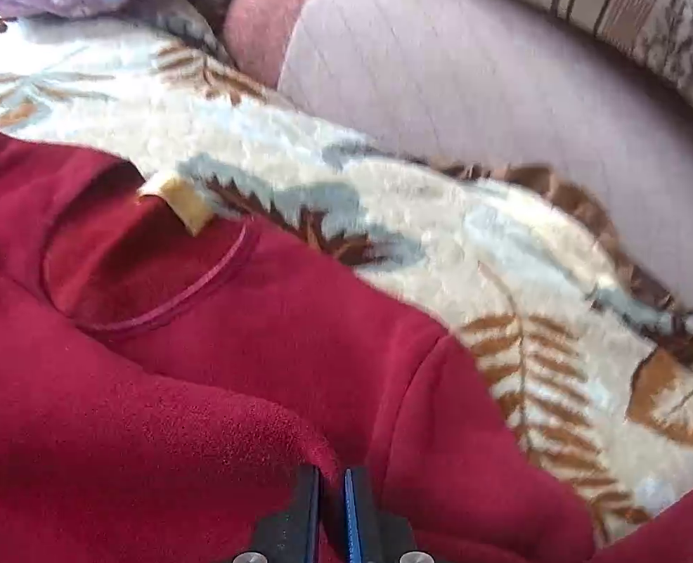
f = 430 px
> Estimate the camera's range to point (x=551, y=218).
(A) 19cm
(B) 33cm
(B) 33cm
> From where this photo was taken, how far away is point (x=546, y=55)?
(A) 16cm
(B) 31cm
(B) 31cm
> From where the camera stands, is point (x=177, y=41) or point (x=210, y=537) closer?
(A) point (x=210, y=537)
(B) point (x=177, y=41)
(A) point (x=210, y=537)
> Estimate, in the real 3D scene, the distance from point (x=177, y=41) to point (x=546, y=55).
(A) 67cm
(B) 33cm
(B) 33cm
